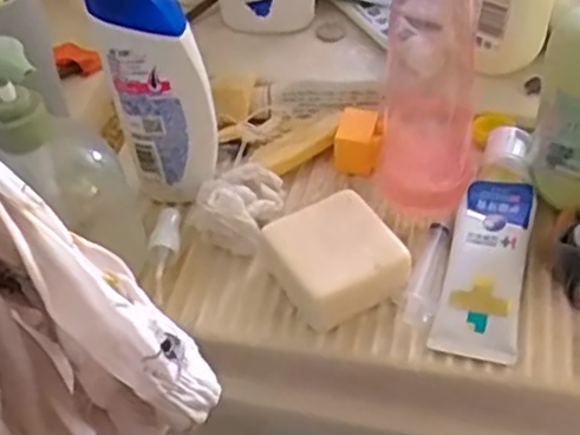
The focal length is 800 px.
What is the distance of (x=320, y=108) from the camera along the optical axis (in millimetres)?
589

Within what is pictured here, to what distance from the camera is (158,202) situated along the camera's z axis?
549 mm

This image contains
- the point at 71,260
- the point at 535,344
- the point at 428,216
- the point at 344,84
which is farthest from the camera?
the point at 344,84

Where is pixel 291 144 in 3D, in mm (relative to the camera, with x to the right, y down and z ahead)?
(1, -51, 560)

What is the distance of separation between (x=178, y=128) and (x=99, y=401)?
0.808ft

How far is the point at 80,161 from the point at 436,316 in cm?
22.0

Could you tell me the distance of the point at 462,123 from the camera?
54.8cm

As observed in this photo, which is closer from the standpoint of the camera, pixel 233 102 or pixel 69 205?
pixel 69 205

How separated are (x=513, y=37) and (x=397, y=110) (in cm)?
9.9

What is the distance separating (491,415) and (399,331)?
70 mm

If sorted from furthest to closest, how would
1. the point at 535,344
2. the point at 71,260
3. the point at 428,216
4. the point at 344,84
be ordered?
the point at 344,84, the point at 428,216, the point at 535,344, the point at 71,260

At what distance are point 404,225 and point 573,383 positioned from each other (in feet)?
0.475

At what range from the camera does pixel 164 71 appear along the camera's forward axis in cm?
46.1

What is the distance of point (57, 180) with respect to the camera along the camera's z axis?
0.454 meters

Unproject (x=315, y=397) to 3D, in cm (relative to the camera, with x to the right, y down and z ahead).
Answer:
(1.6, 10.7, 47.4)

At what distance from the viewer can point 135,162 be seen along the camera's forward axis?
1.757 ft

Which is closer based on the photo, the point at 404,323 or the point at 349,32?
the point at 404,323

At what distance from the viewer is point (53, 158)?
444 millimetres

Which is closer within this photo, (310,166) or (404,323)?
(404,323)

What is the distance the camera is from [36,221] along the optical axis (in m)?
0.237

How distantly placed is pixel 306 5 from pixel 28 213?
429 millimetres

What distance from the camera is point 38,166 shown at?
449 millimetres

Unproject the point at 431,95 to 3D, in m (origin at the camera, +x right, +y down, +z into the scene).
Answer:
(0.100, -0.086, 0.562)
